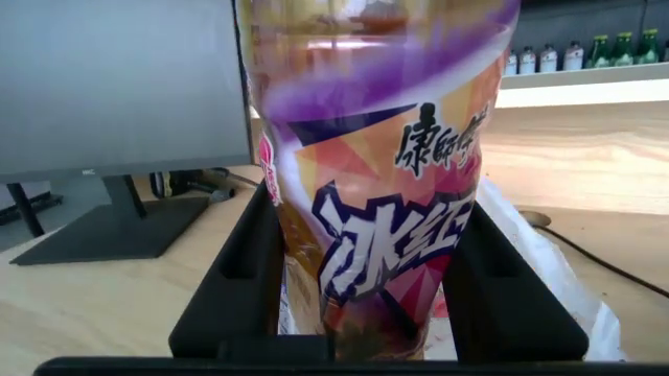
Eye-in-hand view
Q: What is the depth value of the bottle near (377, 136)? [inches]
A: 2.5 inches.
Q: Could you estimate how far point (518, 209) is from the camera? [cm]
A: 45.7 centimetres.
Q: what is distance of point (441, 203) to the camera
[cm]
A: 7.5 centimetres.
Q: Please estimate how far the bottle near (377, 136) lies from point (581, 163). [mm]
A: 459 millimetres.
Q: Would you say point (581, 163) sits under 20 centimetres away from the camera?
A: No.
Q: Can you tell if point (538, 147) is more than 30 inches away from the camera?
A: No.
